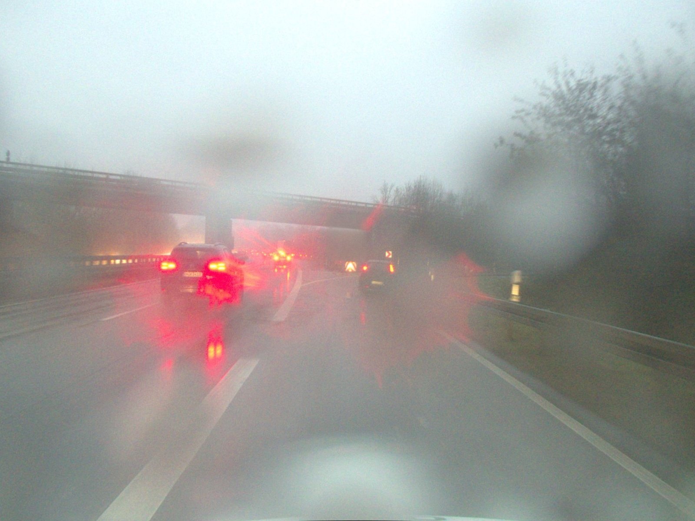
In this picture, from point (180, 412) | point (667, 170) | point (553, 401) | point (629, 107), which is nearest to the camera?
point (180, 412)

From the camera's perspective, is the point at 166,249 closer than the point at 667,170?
Yes

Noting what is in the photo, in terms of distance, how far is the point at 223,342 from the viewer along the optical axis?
1708 centimetres

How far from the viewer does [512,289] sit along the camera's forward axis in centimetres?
1275

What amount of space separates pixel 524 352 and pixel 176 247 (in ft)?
30.3

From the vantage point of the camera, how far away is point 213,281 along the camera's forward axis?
17.3 meters

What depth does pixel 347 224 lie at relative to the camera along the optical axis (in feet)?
247

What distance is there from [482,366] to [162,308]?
9.35 meters

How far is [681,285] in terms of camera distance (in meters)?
22.3

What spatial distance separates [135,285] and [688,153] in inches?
668

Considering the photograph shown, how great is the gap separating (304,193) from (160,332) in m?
58.4

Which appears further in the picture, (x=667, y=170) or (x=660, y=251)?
(x=667, y=170)

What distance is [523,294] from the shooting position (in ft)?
41.8

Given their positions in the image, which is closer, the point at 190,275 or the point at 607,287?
the point at 190,275

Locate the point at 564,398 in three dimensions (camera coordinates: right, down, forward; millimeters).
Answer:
(2332, 1420, 7538)

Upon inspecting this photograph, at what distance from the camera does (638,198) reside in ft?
85.2

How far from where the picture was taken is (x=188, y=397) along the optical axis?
742 centimetres

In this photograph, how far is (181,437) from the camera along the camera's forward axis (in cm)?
583

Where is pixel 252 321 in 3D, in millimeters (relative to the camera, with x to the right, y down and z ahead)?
(-2375, 1464, 17584)

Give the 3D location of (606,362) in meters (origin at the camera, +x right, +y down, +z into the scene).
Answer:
(3.61, 1.35, 9.75)

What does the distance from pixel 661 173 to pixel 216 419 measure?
87.6ft

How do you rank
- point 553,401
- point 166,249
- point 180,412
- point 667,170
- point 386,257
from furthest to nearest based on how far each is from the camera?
point 386,257
point 667,170
point 166,249
point 553,401
point 180,412

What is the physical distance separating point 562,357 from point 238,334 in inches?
368
